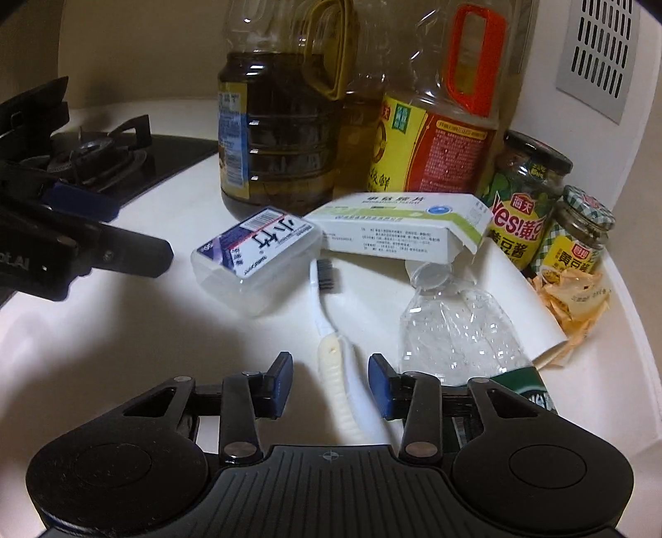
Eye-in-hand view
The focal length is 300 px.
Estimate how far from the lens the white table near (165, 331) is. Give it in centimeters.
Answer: ~16.6cm
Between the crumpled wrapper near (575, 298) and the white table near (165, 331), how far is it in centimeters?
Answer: ~26.3cm
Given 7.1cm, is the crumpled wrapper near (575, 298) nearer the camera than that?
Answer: No
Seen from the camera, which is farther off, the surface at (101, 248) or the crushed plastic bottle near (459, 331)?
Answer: The crushed plastic bottle near (459, 331)
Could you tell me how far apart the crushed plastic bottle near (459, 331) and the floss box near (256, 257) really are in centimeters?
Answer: ~12.9cm
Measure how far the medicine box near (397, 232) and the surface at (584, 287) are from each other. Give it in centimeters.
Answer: ~14.1cm
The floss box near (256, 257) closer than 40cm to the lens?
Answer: Yes
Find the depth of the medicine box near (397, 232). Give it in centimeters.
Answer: ~19.2cm
